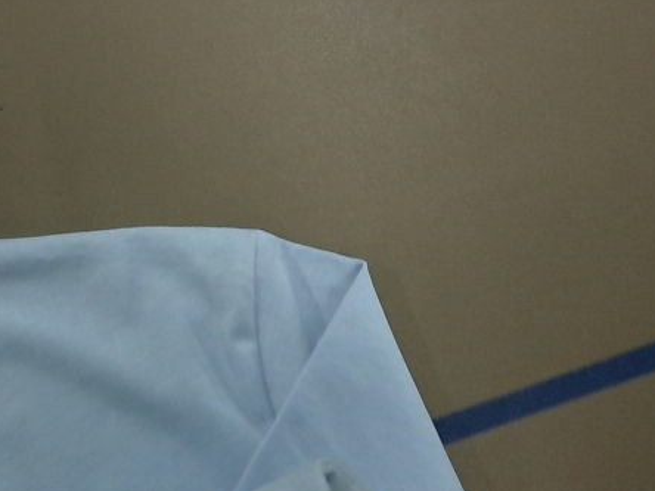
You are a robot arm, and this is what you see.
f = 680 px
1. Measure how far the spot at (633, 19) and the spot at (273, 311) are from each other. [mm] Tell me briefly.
Estimated: 203 millimeters.
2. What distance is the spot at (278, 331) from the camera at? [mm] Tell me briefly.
Somewhere near 272 millimeters.
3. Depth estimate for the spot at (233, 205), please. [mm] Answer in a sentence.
That's 284 millimeters.
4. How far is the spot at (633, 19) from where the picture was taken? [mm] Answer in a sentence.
It's roughly 306 millimeters from the lens.
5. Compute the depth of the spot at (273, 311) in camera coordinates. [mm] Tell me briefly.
Depth: 273 millimeters.
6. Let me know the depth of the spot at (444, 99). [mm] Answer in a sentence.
The camera is 296 millimeters from the spot at (444, 99).
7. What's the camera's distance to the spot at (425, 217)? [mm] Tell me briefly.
Looks like 283 millimeters.
